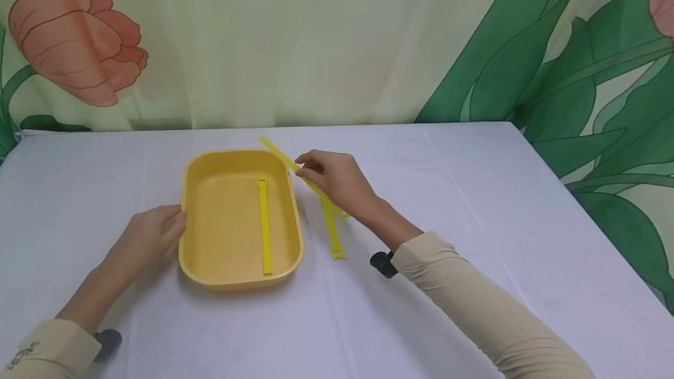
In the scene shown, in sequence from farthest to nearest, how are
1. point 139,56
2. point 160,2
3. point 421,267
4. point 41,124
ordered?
point 41,124
point 139,56
point 160,2
point 421,267

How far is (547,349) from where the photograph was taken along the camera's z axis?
13.98 inches

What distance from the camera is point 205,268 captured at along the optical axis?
19.86 inches

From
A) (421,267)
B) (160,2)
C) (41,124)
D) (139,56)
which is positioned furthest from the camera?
(41,124)

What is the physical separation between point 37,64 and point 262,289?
52.7 cm

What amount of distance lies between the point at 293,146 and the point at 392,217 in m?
0.315

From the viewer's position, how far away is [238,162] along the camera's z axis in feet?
1.816

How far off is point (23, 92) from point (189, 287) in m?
0.513

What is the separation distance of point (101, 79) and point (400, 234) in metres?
0.552

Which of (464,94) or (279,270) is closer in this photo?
(279,270)

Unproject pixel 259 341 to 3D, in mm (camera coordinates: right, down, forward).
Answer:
(-101, 216, 478)

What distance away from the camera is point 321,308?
0.523 m

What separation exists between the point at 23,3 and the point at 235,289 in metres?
0.527

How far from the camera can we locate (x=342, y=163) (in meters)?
0.489

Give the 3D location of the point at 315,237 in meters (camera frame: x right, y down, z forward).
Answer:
(-0.035, 0.083, 0.576)

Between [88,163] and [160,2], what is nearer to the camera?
[160,2]

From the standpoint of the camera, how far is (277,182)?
1.978 feet

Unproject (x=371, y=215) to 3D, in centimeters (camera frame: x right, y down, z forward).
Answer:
(4.1, 3.5, 46.3)

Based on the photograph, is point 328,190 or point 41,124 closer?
point 328,190

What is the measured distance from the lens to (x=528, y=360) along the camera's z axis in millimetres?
355

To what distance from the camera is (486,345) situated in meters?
0.385

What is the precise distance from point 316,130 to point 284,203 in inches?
11.40

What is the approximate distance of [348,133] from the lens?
77.5 cm
